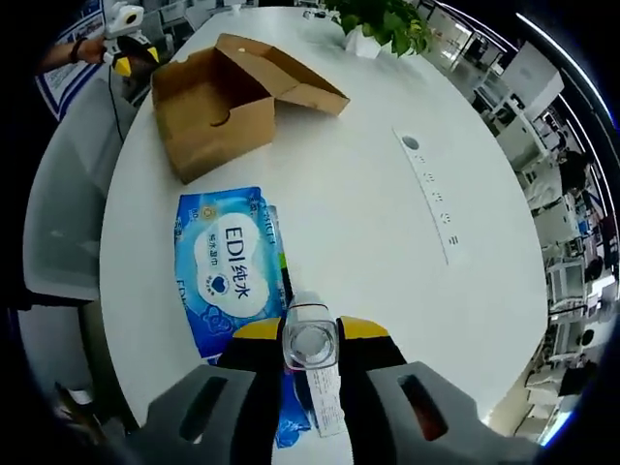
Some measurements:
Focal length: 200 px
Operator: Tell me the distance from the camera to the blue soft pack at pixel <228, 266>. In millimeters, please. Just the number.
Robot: 193
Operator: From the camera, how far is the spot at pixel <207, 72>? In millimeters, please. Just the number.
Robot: 320
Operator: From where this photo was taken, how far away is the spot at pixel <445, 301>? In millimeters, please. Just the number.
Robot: 257
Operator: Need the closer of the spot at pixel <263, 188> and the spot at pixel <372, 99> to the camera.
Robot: spot at pixel <263, 188>
